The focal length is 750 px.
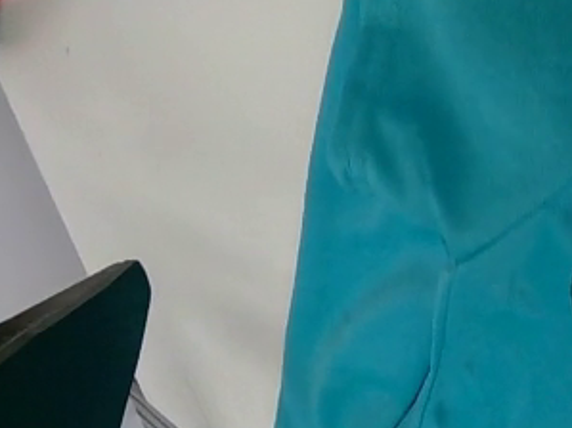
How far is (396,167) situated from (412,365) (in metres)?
0.143

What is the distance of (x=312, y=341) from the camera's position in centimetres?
43.0

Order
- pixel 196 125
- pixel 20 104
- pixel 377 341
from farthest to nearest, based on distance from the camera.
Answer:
pixel 20 104 → pixel 196 125 → pixel 377 341

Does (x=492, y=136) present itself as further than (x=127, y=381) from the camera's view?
Yes

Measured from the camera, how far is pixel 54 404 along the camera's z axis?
11.2cm

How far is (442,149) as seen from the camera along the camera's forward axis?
0.234 metres

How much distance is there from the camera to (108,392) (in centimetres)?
13.4

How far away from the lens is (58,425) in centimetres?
11.4

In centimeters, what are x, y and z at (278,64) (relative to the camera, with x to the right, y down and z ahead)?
(-0.3, -6.8, 33.9)

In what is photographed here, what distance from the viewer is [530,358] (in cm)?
27.8

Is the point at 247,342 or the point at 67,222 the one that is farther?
the point at 67,222

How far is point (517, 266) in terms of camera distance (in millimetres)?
242

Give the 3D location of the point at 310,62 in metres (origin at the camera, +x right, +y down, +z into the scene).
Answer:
(0.011, -0.065, 0.317)

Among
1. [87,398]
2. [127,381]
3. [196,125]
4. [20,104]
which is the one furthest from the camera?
[20,104]

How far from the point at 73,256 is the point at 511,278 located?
0.756 meters

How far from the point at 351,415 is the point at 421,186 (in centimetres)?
22.8

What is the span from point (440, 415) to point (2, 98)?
0.669m

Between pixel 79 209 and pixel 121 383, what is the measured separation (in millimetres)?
648

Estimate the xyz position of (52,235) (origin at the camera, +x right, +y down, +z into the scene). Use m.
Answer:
(-0.272, 0.025, 0.911)

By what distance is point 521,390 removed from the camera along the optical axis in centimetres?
29.4

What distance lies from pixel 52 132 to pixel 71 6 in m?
0.214

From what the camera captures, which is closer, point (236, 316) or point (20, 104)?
point (236, 316)

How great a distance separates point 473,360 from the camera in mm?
304
